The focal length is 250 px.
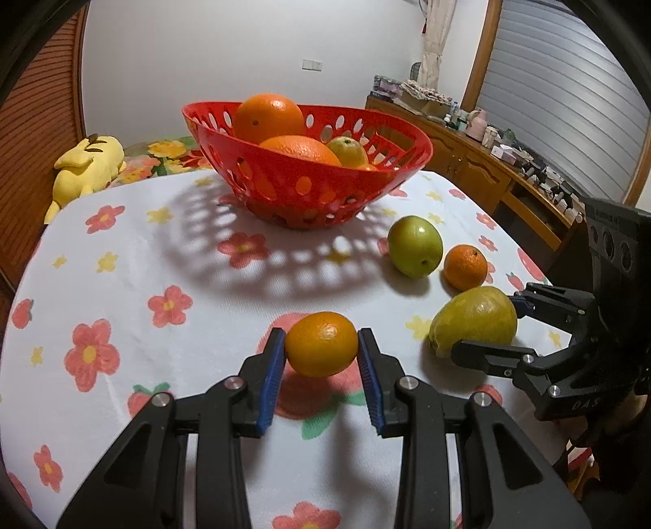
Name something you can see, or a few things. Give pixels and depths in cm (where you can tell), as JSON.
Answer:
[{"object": "yellow plush toy", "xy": [87, 167]}, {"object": "cluttered wooden sideboard", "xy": [480, 162], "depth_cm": 115.6}, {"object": "small green fruit", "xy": [348, 150], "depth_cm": 23.4}, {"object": "table", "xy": [121, 252], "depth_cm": 17.2}]

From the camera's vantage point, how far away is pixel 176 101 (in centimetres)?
132.2

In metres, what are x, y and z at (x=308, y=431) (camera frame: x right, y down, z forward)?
(-0.008, 0.089, 0.117)

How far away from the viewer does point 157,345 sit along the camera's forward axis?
0.428ft

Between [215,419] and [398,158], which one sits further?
[398,158]

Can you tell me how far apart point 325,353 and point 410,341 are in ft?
0.303

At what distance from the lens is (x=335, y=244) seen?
23.2 cm

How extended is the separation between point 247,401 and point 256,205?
0.547ft

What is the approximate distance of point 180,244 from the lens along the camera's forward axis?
0.636 ft

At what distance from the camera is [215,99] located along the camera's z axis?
57.39 inches

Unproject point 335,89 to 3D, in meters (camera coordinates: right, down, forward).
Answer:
(0.111, -1.578, 1.766)

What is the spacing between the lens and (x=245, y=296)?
17.3cm

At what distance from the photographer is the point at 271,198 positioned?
18.2 centimetres

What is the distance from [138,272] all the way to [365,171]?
19.0cm

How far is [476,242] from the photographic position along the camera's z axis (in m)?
0.297

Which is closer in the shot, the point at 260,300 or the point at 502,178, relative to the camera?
the point at 260,300

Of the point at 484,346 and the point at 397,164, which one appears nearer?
the point at 484,346

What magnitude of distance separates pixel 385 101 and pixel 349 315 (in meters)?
2.192
